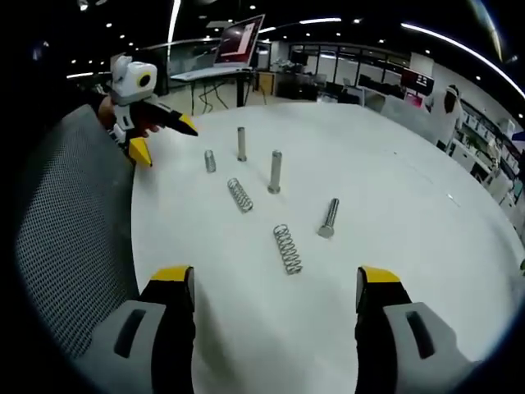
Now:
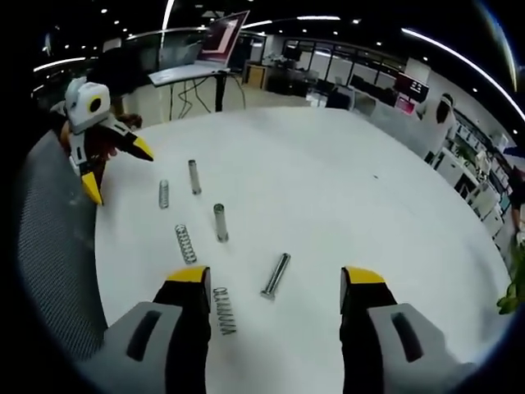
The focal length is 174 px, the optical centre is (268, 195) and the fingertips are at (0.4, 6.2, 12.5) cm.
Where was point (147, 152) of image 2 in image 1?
[192, 127]
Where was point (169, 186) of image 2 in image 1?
[214, 156]
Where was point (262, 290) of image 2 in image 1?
[322, 225]
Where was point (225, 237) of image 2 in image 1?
[277, 189]
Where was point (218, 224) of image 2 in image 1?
[274, 173]
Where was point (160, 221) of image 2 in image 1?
[207, 183]
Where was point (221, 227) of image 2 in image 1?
[276, 179]
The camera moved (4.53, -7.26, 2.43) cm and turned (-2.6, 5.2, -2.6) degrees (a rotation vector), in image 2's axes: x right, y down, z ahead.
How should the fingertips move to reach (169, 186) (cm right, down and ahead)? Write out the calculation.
Match in image 1: (214, 156)
Lens distortion: large, but it has little effect on this depth
With the camera's turn undone = (214, 156) rotated by (2.6, -5.2, 2.6) degrees = (197, 143)
Disparity in y = 143 − 186 = -43 px
Pixels from centre = 143 − 195 = -52 px
Depth = (focal length × move down − pixels from centre × move ahead) ÷ disparity = (174 × (-7.26) − (-52) × 2.43) ÷ (-43) = (-1263.24 − (-126.36)) ÷ (-43) = -1136.88 ÷ (-43) = 26.4 cm
Right of the camera ≈ -17.1 cm
Down from the camera ≈ -1.5 cm
From the fingertips = (right, down, depth) − fingertips = (-17.1, -1.5, 26.4) − (0.4, 6.2, 12.5) = (-17.5, -7.7, 13.9) cm
Between the fingers? no
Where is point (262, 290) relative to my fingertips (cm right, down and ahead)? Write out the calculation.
Match in image 1: (322, 225)
Lens distortion: too large to triangulate
Depth ≈ 17.0 cm
Right of the camera ≈ -0.7 cm
Down from the camera ≈ 10.5 cm
From the fingertips = (right, down, depth) − fingertips = (-0.7, 10.5, 17.0) − (0.4, 6.2, 12.5) = (-1.1, 4.3, 4.5) cm
Between the fingers? no
